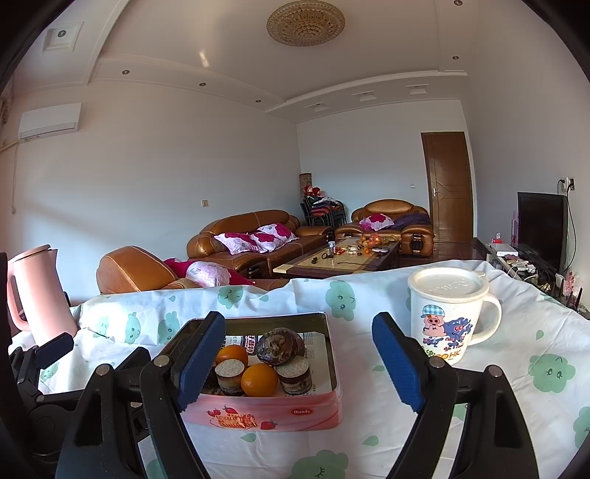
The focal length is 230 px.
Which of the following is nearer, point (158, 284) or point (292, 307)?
point (292, 307)

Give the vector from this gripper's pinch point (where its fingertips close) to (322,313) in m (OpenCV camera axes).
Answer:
(0.031, 0.041, 0.160)

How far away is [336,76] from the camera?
2.712 m

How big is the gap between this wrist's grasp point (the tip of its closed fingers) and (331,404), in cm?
9.0

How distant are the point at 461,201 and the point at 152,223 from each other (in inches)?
193.37

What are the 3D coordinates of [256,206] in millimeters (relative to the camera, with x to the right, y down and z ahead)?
(-681, -779, 3637)

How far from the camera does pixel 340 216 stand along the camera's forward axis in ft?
14.221

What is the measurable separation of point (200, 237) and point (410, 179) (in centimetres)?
370.3

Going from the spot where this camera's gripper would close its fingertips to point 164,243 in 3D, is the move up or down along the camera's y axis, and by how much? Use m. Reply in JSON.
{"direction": "up", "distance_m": 0.155}

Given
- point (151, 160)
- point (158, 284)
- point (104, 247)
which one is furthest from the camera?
point (151, 160)

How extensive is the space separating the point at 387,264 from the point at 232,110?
329.1 centimetres

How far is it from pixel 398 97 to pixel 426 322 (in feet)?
14.975

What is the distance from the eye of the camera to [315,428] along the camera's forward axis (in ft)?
0.512

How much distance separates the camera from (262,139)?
3.695m

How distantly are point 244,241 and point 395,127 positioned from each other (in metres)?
3.549

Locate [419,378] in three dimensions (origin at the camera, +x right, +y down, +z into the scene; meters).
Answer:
(0.045, 0.046, 0.066)

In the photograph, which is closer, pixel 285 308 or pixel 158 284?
pixel 285 308

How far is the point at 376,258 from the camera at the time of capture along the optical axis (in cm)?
177.9

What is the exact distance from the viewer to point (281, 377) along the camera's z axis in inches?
7.91

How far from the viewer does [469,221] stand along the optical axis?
3349 millimetres

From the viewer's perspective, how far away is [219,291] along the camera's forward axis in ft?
1.170

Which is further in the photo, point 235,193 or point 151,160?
point 235,193

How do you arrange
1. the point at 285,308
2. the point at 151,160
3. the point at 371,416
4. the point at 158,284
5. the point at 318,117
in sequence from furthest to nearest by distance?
the point at 318,117 → the point at 151,160 → the point at 158,284 → the point at 285,308 → the point at 371,416

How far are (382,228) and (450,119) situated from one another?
271.2cm

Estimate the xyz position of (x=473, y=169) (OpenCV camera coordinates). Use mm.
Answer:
(3283, -1569, 3053)

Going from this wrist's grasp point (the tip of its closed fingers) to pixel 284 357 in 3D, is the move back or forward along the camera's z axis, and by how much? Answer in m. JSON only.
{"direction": "forward", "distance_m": 0.078}

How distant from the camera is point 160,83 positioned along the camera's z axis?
1.914 metres
